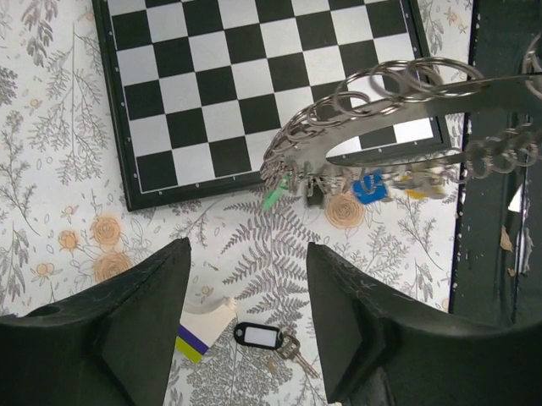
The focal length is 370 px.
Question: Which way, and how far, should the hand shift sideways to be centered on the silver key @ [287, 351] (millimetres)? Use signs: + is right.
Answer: +38

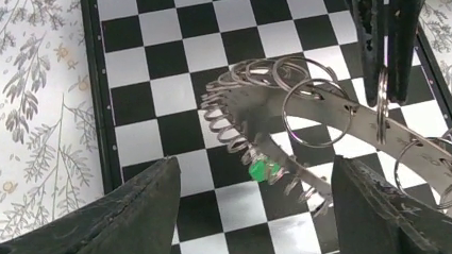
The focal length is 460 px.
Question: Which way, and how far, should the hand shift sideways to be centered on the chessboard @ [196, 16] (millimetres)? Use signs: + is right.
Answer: -58

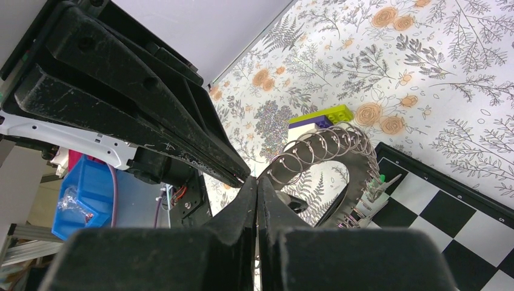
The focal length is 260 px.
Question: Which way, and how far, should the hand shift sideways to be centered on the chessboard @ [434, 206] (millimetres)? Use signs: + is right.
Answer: +184

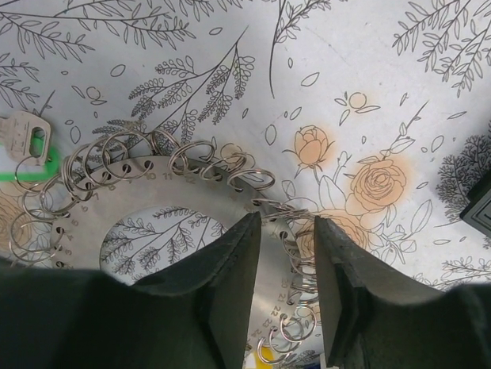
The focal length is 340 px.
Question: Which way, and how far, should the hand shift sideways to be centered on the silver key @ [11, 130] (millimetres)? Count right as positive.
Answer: -129

